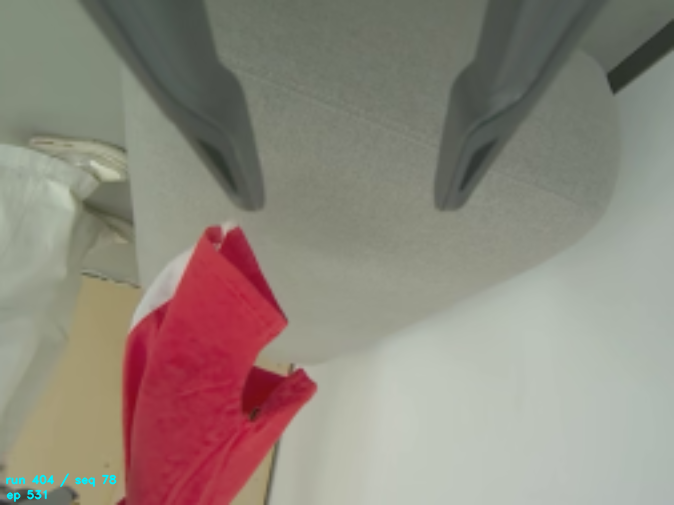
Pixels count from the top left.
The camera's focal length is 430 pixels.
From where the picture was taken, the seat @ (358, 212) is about 0.479 m away.
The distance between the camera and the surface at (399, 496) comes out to 0.849 m.
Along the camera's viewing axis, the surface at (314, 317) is 0.792 m out.
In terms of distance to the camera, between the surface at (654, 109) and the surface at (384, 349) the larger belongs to the surface at (384, 349).
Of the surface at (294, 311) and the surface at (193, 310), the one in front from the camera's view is the surface at (193, 310).
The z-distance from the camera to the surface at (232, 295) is 0.376 m.
